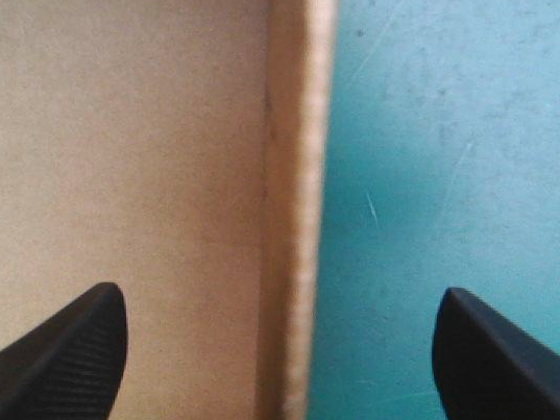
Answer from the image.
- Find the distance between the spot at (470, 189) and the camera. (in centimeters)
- I'd say 16.6 centimeters.
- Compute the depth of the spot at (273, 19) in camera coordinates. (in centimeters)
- About 15.4 centimeters from the camera.
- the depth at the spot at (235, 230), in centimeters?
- Depth: 17.5 centimeters.
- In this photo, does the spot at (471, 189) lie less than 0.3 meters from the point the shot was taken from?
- yes
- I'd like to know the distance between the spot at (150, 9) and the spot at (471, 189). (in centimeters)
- I'd say 11.5 centimeters.
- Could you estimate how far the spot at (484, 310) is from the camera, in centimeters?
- Somewhere near 10.8 centimeters.
